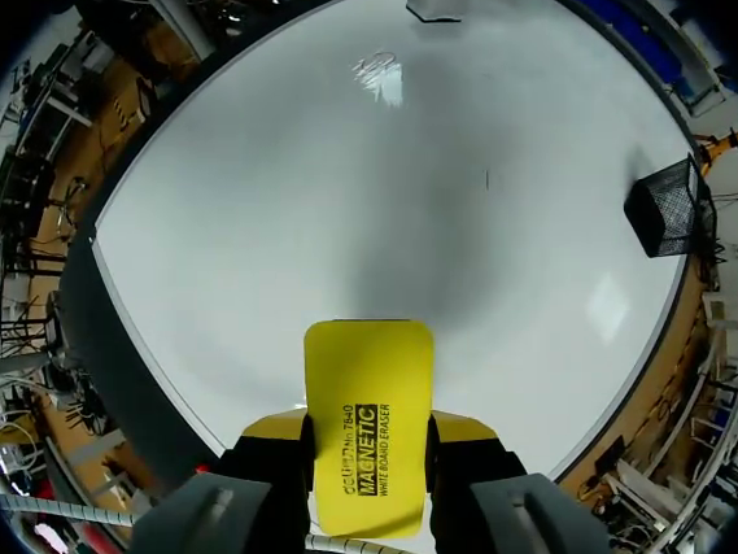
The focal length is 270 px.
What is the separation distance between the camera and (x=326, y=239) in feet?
0.656

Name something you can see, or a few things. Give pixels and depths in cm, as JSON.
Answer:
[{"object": "eraser", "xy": [367, 413], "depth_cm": 8.7}, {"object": "board", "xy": [337, 200], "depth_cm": 20.2}]

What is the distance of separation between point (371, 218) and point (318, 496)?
0.177 meters

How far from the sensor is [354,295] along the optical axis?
0.643 feet

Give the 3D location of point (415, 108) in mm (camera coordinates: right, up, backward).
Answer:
(40, 149, -205)

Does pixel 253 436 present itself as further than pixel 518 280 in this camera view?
No

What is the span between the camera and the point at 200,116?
8.56 inches

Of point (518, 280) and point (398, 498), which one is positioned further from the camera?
point (518, 280)

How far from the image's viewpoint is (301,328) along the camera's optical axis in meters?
0.196

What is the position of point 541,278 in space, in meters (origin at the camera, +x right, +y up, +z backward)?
(0.140, 0.001, -0.190)

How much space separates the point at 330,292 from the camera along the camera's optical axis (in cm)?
19.7

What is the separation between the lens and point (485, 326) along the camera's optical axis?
7.48 inches

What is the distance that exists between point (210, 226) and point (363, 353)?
0.190m

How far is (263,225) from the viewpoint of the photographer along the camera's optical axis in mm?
203

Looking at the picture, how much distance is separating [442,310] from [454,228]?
0.202 ft

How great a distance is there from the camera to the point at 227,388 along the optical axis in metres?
0.195

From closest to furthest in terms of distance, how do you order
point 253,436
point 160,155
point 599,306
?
point 253,436, point 599,306, point 160,155

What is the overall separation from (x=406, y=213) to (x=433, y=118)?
9.4 centimetres
